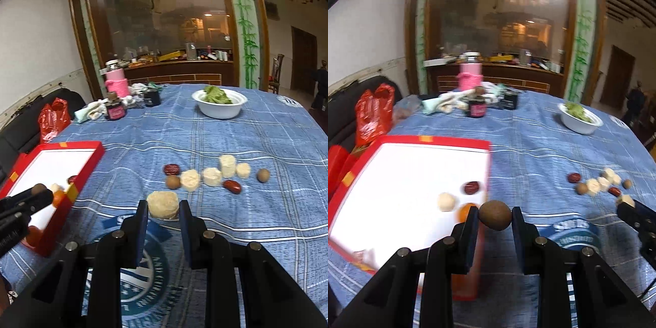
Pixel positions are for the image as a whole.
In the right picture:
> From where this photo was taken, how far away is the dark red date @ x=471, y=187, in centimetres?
Along the camera's viewing axis, the dark red date @ x=471, y=187 is 22.4 cm out.
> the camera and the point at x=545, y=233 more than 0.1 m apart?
Yep.
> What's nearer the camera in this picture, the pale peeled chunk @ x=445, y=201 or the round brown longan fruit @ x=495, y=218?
Between the pale peeled chunk @ x=445, y=201 and the round brown longan fruit @ x=495, y=218, the lens is nearest to the round brown longan fruit.
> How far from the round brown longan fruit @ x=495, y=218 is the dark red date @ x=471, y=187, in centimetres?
Taking depth into account, the dark red date @ x=471, y=187 and the round brown longan fruit @ x=495, y=218 are 12.1 cm apart.
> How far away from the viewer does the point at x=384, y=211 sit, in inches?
The distance from the camera to the point at x=384, y=211 is 7.4 in.
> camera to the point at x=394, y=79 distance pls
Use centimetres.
The point at x=394, y=79 has a depth from the camera of 125.0 cm.
